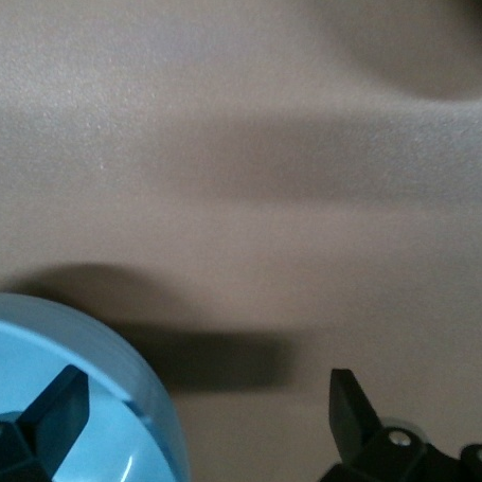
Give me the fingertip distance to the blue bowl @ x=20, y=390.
The fingertips are 78 millimeters from the blue bowl @ x=20, y=390.
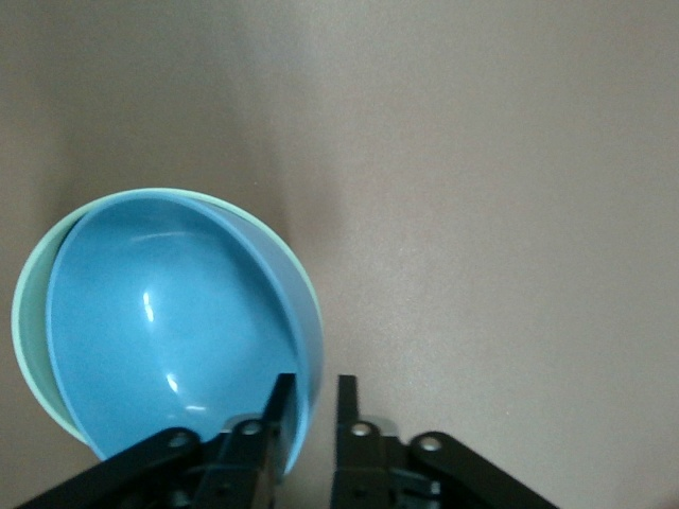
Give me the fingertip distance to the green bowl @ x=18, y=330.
The fingertips are 129 millimeters from the green bowl @ x=18, y=330.
